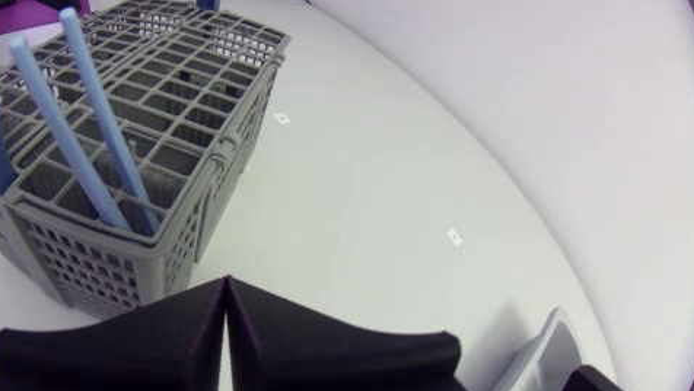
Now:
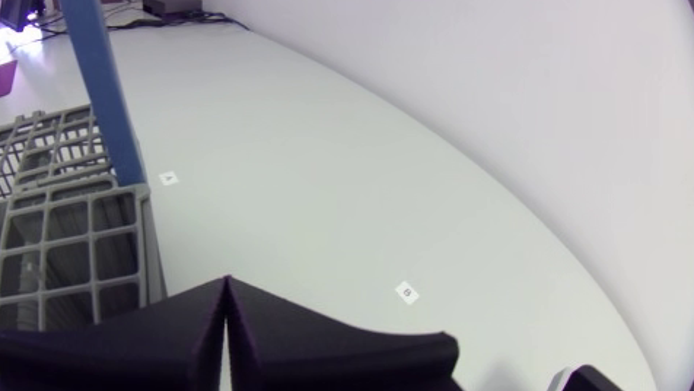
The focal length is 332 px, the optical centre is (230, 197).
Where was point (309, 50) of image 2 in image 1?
[367, 35]
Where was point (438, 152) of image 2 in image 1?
[470, 144]
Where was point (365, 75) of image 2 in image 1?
[415, 68]
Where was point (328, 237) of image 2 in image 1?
[403, 186]
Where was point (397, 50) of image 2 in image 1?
[448, 55]
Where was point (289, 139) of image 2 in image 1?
[365, 108]
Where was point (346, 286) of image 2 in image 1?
[417, 223]
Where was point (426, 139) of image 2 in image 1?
[461, 132]
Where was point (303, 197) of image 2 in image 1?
[383, 154]
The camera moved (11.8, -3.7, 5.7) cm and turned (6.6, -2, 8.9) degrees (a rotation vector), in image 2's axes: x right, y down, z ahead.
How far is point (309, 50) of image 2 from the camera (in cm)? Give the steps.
Same point in image 1: (367, 35)
Lens distortion: too large to triangulate
Depth by eye ≈ 61.6 cm
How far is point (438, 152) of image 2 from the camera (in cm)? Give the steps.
Same point in image 1: (470, 144)
Lens distortion: too large to triangulate
Depth by eye ≈ 37.4 cm
